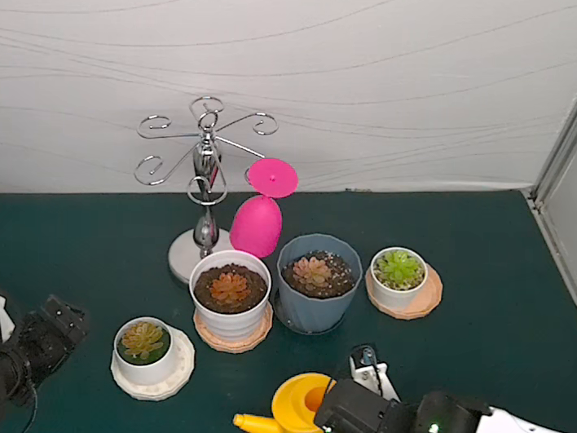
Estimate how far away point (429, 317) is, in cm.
104.9
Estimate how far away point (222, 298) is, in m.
0.952
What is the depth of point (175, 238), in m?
1.136
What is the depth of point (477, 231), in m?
1.184
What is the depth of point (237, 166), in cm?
89.8
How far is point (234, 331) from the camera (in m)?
0.964
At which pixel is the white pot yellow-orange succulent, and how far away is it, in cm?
(145, 347), 92.0 cm
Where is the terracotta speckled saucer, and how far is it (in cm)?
(226, 346), 100.4 cm
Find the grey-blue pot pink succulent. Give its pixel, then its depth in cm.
(316, 275), 98.0 cm
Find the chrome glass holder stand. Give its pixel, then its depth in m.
(204, 151), 0.910 m
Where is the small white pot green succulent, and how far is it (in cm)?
(398, 272), 98.3 cm
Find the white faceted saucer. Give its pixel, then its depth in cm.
(183, 368), 98.1 cm
